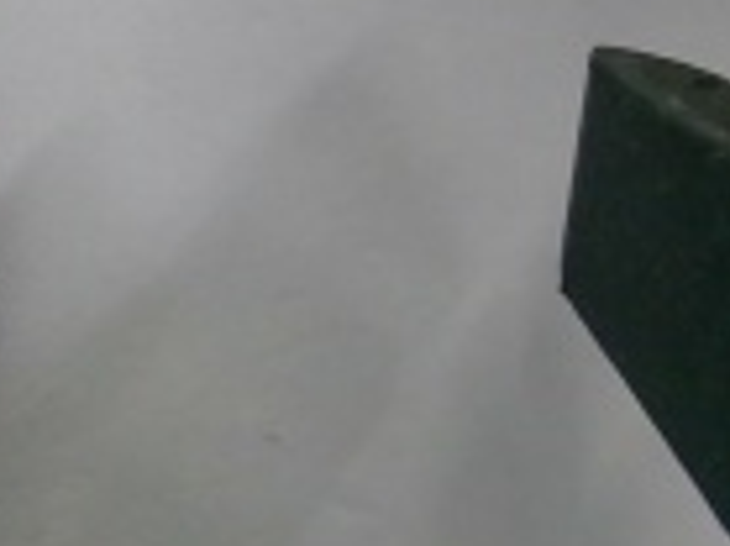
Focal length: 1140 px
<question>I'd like the distance from the camera to the surface at (x=312, y=149).</question>
<answer>approx. 12.9 cm</answer>
<question>From where this photo was taken, how far away is the surface at (x=102, y=49)?</question>
<answer>approx. 12.5 cm</answer>
<question>Give the depth of the surface at (x=375, y=427) relative to the camera.</question>
<answer>approx. 11.9 cm</answer>
